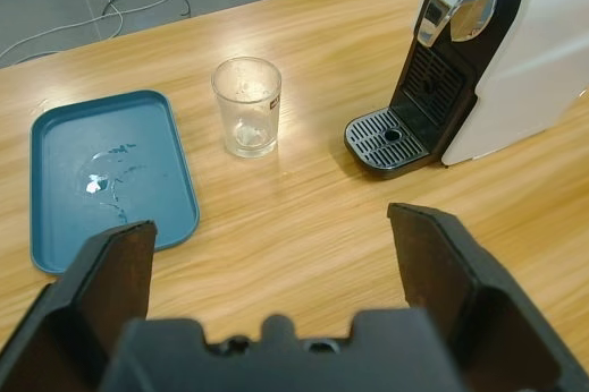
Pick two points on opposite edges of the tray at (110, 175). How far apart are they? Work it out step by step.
Physical span ~ 17.4 cm
Edges: (31, 197), (185, 160)
Span in pixels = sqrt((185 - 31)**2 + (197 - 160)**2) = 158 px
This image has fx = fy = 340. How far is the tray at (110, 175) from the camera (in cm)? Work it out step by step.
Depth = focal length * physical span / span in pixels = 340 * 17.4 / 158 = 37.4 cm
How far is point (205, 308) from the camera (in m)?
0.323
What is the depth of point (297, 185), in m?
0.389
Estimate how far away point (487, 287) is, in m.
0.074
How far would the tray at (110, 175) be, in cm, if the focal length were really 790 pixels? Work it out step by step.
Depth = focal length * physical span / span in pixels = 790 * 17.4 / 158 = 87.0 cm
